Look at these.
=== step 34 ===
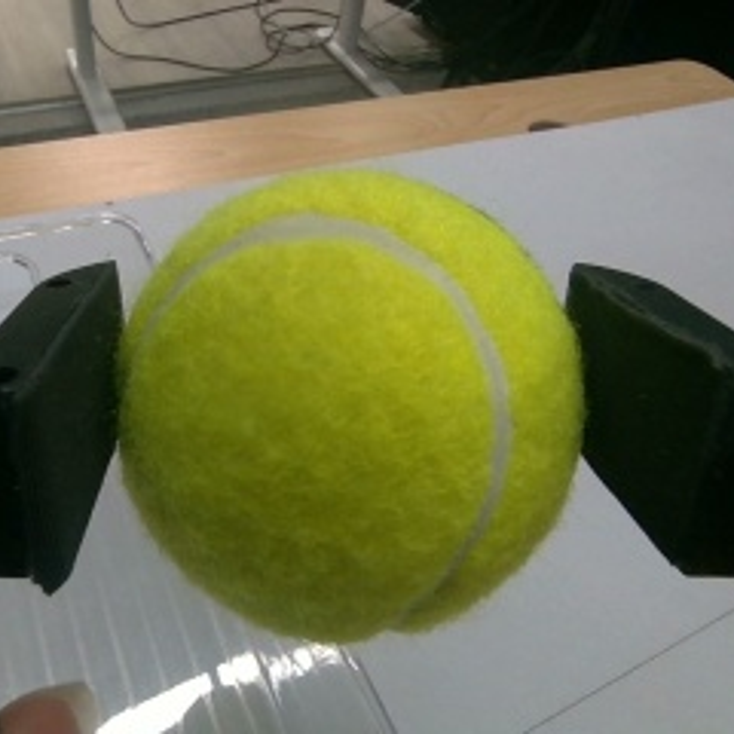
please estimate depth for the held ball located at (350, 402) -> around 7.9 cm
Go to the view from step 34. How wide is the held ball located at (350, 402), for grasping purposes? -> around 6.6 cm
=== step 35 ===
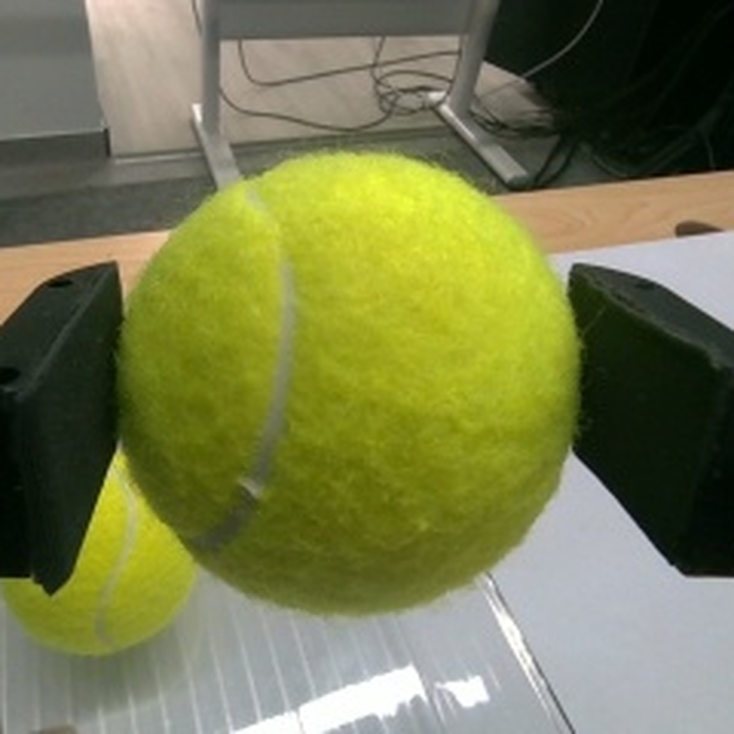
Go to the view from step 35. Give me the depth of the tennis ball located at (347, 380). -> around 8.1 cm
